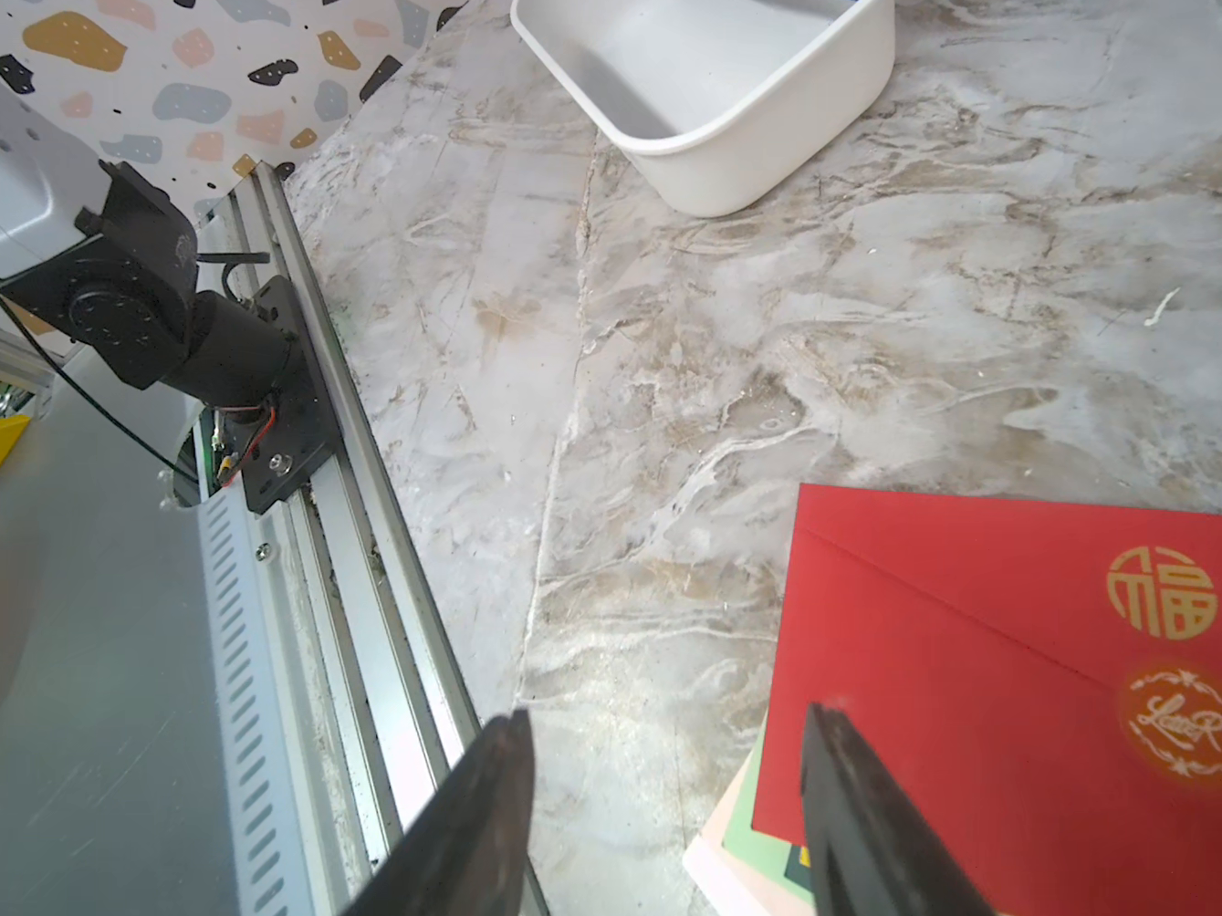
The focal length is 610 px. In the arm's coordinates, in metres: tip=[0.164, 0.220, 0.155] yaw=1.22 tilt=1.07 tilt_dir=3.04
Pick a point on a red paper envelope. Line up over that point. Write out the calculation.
Red paper envelope: pixel (1037, 751)
Going straight down, the gripper lands at: (838, 774)
Error right in the image: about 0.060 m
Error up in the image: about 0.005 m
Image right, in the arm's axes = (cos(yaw), sin(yaw)) = (cos(1.22), sin(1.22)) = (0.344, 0.939)
Image up, in the arm's axes = (-sin(yaw), cos(yaw)) = (-0.939, 0.344)
Move = error right * image right + error up * image up = 0.060 * (0.344, 0.939) + 0.005 * (-0.939, 0.344) = (0.016, 0.058) m
New position = tip + move = (0.164, 0.220) + (0.016, 0.058) = (0.180, 0.278) m
Length of the move = sqrt(0.016^2 + 0.058^2) = 0.060 m
Lined up before the move (within 0.02 m)? 0.060 >= 0.02, so no
